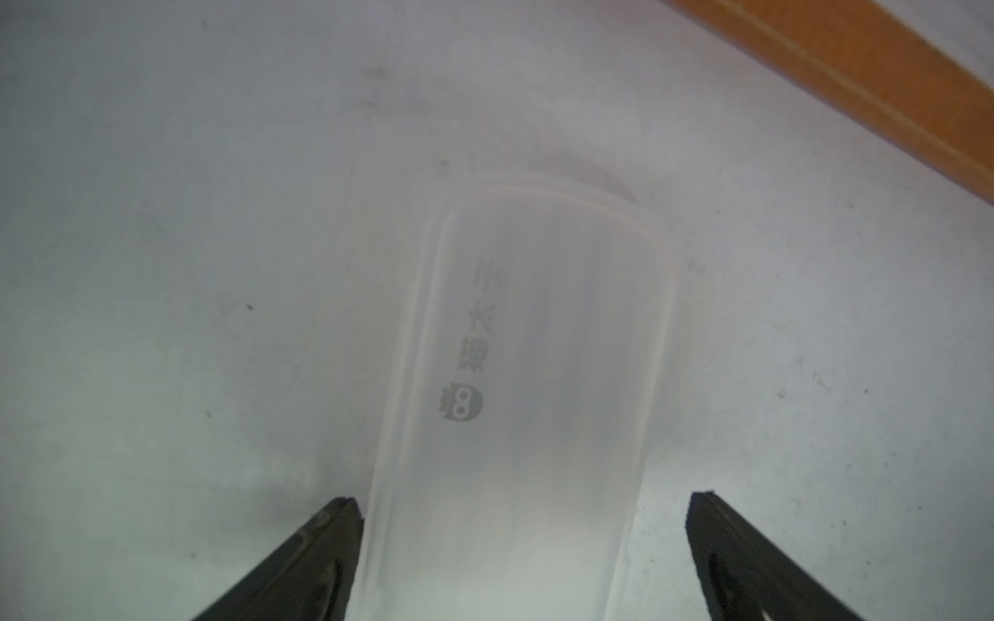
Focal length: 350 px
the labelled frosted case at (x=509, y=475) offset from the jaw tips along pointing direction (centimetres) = 1.1
